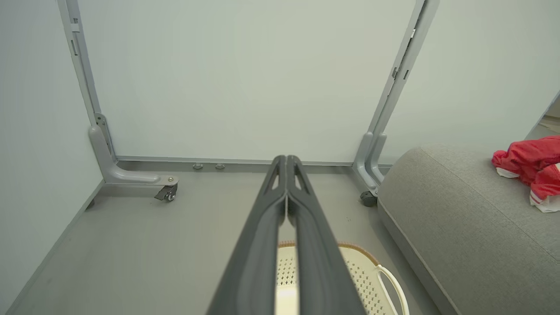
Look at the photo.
Less than 10 inches from the camera: is that where pixel (126, 41) is?

no

Depth check: is pixel (162, 285) in front of pixel (205, 129) from the camera's point of view?

yes

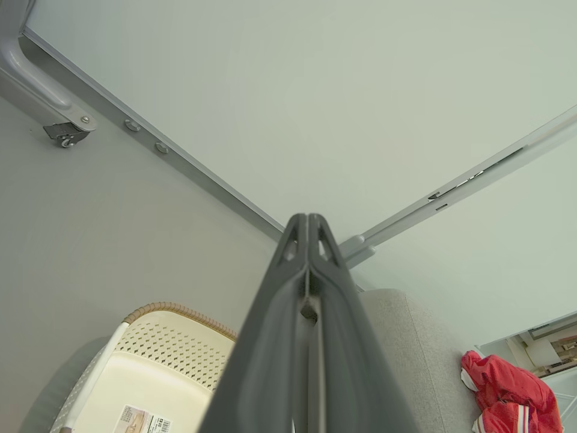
Less than 57 inches from the camera: is that where pixel (445, 112) is?

yes

Depth check: is pixel (127, 52) in front of pixel (15, 228) from the camera's point of view?

no

